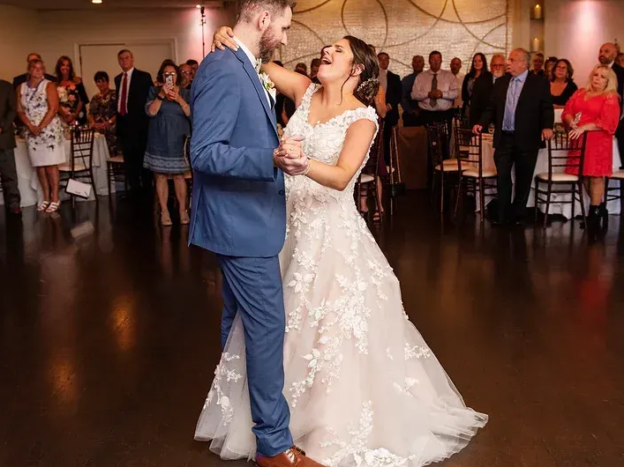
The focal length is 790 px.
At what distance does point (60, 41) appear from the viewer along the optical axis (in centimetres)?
1403

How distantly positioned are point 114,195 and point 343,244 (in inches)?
306

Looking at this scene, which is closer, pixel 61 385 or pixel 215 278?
pixel 61 385

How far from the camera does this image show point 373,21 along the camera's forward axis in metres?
13.6

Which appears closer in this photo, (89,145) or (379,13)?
(89,145)

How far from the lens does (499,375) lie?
12.8 ft

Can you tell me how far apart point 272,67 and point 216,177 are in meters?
1.06

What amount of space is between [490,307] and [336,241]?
2.26 m

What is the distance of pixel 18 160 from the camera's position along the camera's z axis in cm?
946

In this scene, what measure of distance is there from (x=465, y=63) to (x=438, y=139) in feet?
17.9

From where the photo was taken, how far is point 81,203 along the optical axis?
9.66m

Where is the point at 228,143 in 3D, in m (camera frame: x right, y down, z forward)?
(-0.27, -0.29, 2.55)

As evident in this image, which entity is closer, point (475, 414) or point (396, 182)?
point (475, 414)

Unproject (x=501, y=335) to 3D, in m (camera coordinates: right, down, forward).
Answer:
(1.07, 0.57, 4.49)

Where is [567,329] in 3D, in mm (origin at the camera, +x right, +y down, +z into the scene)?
(1462, 552, 4556)

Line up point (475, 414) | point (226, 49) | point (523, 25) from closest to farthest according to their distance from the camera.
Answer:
1. point (226, 49)
2. point (475, 414)
3. point (523, 25)

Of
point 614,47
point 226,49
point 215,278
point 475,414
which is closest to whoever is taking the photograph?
point 226,49

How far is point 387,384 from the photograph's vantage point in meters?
3.07

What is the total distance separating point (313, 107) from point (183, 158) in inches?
187

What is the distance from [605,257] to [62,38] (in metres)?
10.9

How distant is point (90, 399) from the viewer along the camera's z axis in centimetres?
367

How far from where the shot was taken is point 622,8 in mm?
13522

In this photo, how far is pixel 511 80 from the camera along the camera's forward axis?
763 cm
